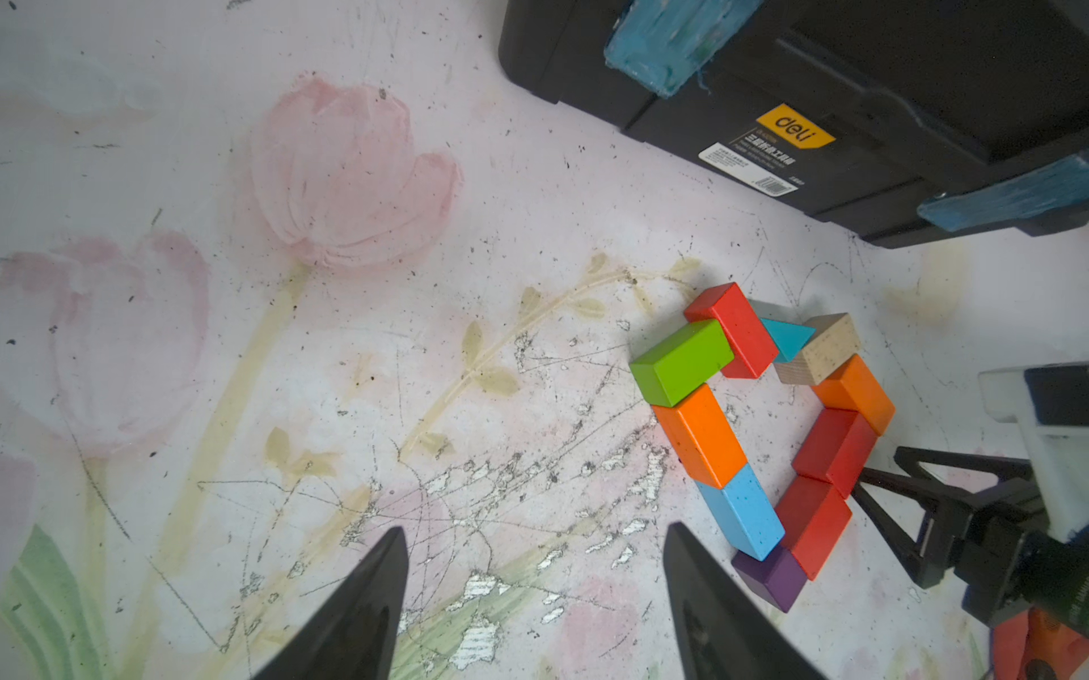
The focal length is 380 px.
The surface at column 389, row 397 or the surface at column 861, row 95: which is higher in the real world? The surface at column 861, row 95
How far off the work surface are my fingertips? 0.142 m
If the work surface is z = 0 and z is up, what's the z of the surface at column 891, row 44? 0.130 m
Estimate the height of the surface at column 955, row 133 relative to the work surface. 0.115 m
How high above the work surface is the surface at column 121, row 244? 0.000 m
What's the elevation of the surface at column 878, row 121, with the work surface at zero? 0.104 m
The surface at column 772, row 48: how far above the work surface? 0.110 m
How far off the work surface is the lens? 0.236 m
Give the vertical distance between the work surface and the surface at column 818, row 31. 0.120 m
